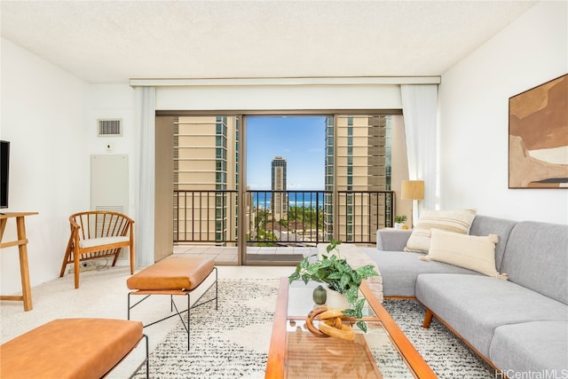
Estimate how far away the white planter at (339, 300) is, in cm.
160.6
